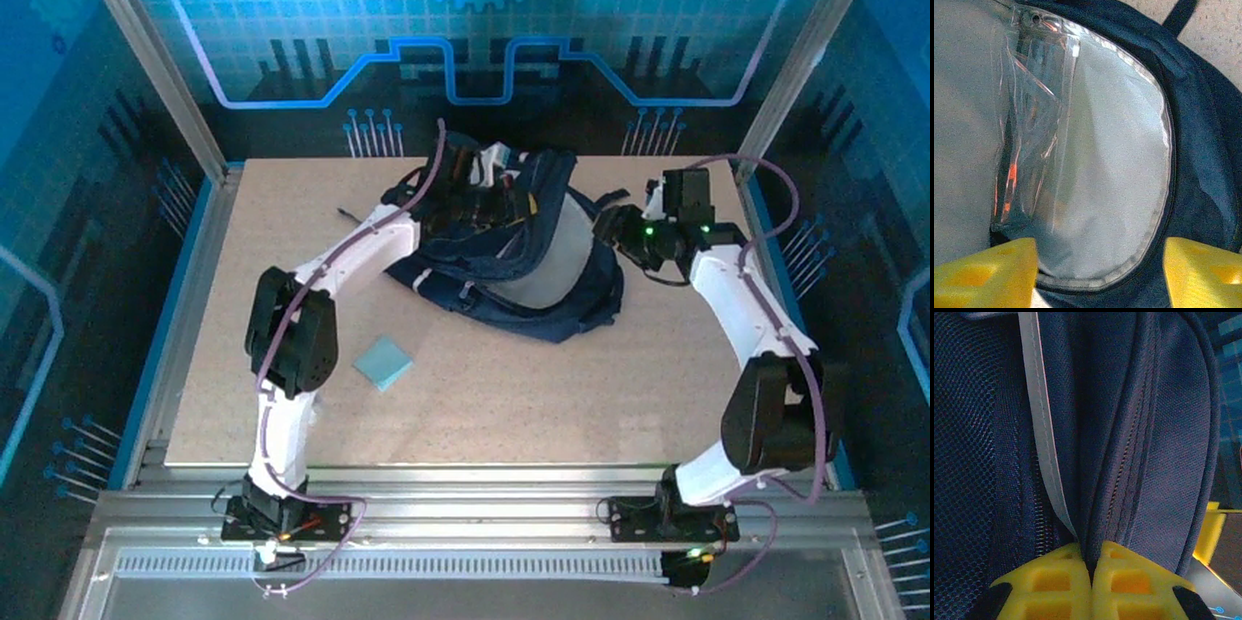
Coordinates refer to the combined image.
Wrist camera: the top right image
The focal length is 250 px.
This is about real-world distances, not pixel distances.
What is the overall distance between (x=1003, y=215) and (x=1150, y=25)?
238mm

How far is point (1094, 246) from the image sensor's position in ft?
0.804

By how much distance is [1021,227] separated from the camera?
0.908 feet

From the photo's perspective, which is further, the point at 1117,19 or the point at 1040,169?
the point at 1040,169

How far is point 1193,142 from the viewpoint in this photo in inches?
7.83

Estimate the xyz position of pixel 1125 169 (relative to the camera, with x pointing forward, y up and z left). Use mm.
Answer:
(235, -14, -35)

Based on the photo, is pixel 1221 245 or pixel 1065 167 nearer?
pixel 1221 245

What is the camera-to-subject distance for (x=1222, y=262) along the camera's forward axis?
69 mm

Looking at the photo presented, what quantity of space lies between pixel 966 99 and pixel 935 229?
125mm

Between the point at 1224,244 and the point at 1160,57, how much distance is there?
159 mm

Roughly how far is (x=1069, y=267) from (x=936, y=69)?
8.87 inches

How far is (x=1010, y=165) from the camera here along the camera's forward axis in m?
0.280

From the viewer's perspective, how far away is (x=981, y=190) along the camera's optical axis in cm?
26.2

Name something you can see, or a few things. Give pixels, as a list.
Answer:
- clear plastic sleeve (1033, 122)

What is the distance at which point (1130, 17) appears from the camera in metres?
0.226

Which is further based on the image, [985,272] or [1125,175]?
[1125,175]

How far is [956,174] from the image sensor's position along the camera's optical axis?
245 mm

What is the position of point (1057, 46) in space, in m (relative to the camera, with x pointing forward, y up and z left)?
(0.264, 0.112, 0.032)
